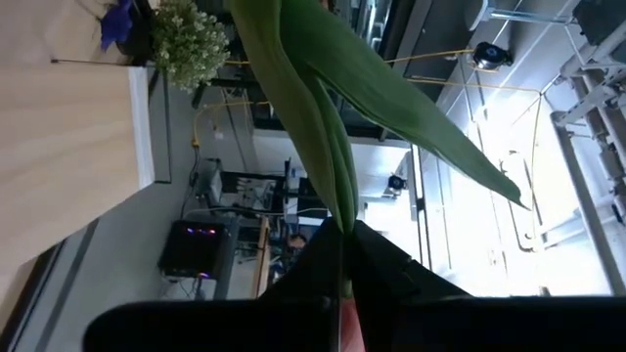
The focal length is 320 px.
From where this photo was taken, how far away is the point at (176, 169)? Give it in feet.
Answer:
9.5
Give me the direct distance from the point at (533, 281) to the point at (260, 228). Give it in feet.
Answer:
8.2
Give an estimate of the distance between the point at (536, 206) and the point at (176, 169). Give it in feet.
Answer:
10.1
